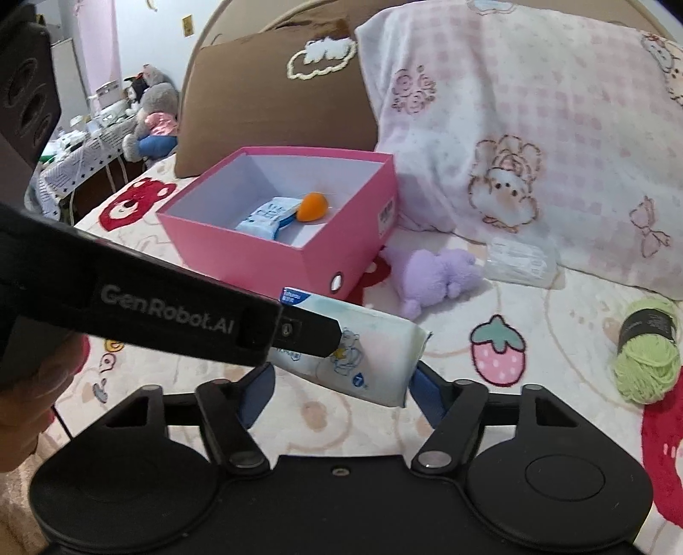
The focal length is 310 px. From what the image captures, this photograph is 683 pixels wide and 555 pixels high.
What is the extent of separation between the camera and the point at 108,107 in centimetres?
102.1

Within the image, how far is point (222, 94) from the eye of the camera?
573mm

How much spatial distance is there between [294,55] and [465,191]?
0.420 m

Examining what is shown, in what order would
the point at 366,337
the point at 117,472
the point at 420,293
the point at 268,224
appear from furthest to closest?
1. the point at 268,224
2. the point at 420,293
3. the point at 366,337
4. the point at 117,472

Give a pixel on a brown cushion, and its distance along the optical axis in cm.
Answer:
(273,98), 51.9 cm

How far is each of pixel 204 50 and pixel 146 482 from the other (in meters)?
0.963

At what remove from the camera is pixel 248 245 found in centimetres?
30.6

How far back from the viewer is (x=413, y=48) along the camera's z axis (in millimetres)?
330

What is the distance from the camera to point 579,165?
281mm

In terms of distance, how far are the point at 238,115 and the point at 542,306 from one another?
0.645 metres

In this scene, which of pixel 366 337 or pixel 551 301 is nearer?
pixel 366 337

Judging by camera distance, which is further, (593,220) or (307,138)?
(307,138)

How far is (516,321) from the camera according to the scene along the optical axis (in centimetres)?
30.4

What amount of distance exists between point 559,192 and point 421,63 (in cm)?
24.8

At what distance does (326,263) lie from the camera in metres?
0.309

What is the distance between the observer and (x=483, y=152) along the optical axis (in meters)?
0.333

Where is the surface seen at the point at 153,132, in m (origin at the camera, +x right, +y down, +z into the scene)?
(-0.737, -0.649, 0.973)

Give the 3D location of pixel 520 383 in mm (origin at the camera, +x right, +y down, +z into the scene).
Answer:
(171, 82, 261)
